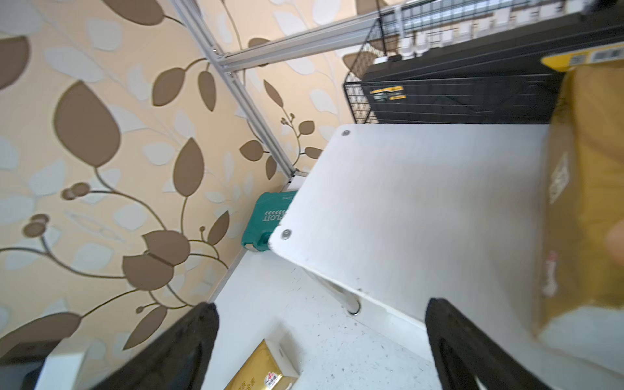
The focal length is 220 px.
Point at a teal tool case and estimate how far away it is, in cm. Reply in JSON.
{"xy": [271, 205], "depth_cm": 72.6}
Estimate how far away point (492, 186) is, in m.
0.190
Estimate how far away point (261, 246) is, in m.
0.666
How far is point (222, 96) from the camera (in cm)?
65.8
